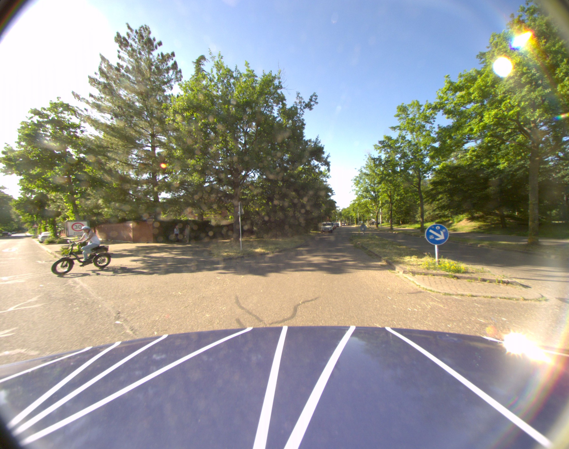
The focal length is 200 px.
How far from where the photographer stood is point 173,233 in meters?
18.7

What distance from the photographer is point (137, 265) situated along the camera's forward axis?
9216 millimetres

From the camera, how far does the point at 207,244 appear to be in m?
17.2

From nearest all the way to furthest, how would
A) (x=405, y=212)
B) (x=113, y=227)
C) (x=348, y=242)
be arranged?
(x=348, y=242) < (x=113, y=227) < (x=405, y=212)

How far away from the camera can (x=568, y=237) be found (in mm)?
12528

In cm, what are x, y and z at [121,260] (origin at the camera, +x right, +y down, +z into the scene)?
(-868, 178, 1054)

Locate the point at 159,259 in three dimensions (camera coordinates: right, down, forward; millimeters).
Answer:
(-6567, 1732, 10406)

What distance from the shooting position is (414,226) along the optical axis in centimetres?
3776

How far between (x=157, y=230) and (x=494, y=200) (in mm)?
31329

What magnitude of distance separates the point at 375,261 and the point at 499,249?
796cm

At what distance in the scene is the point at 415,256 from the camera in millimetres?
8077

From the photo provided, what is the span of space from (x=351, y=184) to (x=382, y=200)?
7.63 m

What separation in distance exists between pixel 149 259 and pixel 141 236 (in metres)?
8.84

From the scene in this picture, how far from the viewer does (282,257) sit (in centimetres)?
1036

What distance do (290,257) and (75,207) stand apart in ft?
45.6

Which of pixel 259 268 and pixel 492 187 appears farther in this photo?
pixel 492 187

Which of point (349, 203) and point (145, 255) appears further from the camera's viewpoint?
point (349, 203)

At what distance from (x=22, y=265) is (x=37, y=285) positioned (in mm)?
6394

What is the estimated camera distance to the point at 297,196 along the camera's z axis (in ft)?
61.7

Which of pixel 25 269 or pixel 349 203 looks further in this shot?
pixel 349 203

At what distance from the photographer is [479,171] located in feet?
57.8

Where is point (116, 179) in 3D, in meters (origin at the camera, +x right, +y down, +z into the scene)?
(-11.07, -3.06, 13.06)

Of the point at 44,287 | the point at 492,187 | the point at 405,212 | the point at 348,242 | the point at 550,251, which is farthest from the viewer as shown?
the point at 405,212
